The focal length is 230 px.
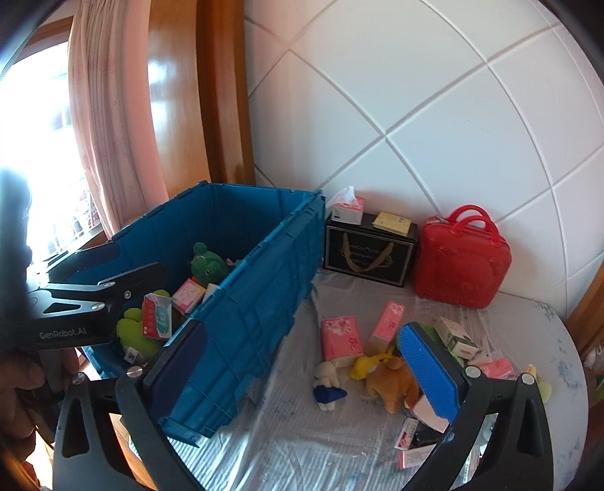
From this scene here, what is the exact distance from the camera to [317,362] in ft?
1.671

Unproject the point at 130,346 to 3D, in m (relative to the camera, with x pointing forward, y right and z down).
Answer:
(0.378, -0.379, 0.202)

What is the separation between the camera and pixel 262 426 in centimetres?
37.9

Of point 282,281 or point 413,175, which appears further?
point 413,175

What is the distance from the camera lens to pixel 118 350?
0.370 metres

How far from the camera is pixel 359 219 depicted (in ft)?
2.115

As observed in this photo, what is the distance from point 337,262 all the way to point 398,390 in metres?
0.465

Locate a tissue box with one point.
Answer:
[345, 208]

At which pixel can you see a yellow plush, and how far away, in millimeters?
(368, 365), 447 millimeters

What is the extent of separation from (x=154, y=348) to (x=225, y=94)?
0.747 meters

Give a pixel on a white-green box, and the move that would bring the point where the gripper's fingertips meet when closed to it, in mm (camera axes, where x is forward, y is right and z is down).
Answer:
[455, 338], offset (292, 351, 155)

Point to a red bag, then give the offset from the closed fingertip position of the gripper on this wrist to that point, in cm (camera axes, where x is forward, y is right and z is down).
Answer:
(461, 261), offset (38.8, 42.8, -2.0)

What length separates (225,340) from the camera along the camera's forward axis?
0.278m

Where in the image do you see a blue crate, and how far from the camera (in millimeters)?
[257, 302], 337 millimeters

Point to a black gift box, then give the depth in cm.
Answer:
[368, 249], 67.4 cm

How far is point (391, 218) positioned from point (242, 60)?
70.2cm

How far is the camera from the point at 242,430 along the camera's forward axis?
36.9 centimetres

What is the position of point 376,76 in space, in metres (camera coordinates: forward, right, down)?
(0.485, 0.210, -0.506)

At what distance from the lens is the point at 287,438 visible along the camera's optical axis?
0.359m

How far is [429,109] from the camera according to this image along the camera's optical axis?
0.478 metres

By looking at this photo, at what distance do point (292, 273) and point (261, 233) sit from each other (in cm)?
29.8

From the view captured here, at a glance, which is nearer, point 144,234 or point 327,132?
point 144,234

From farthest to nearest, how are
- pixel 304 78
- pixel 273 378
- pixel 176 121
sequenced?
pixel 176 121 > pixel 304 78 > pixel 273 378
